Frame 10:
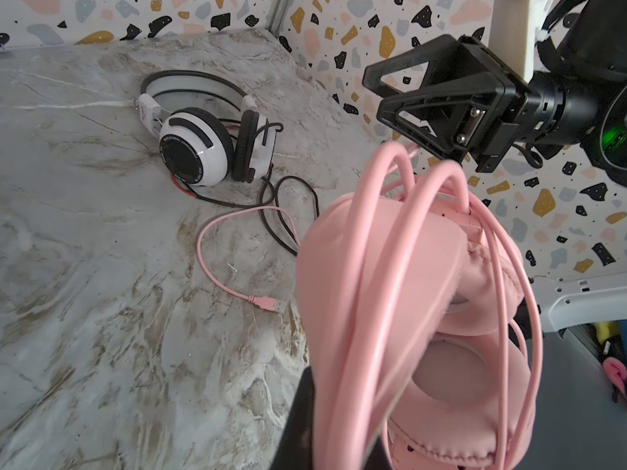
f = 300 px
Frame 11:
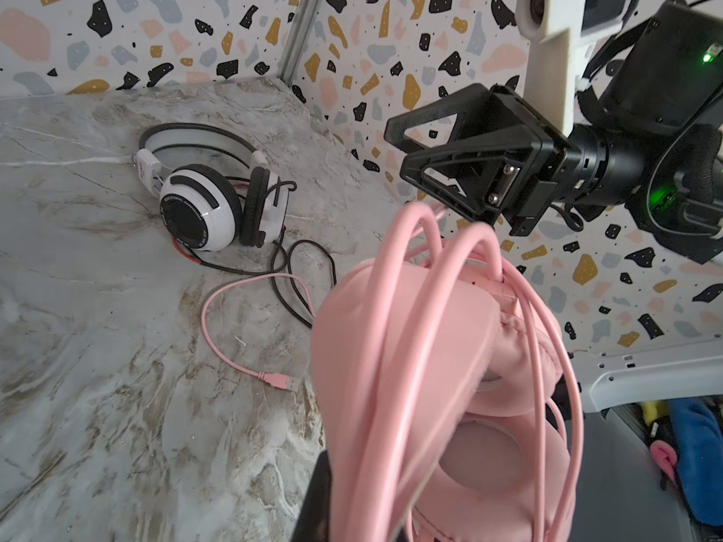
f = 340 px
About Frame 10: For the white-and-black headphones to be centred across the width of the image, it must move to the right.
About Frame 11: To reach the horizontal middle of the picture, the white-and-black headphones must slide right.
